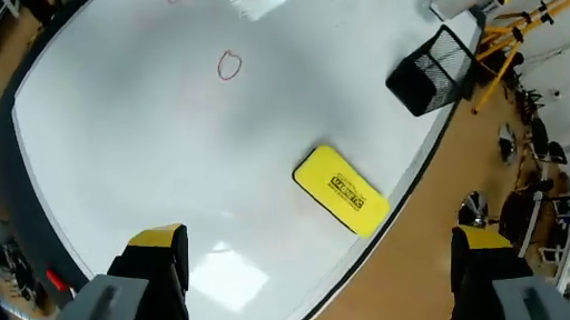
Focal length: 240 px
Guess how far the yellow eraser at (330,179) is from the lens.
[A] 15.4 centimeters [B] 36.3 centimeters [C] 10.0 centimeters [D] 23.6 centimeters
[D]
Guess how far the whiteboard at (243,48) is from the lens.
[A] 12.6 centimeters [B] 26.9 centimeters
[B]
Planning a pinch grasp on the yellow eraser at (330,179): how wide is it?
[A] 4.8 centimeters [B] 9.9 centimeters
[A]
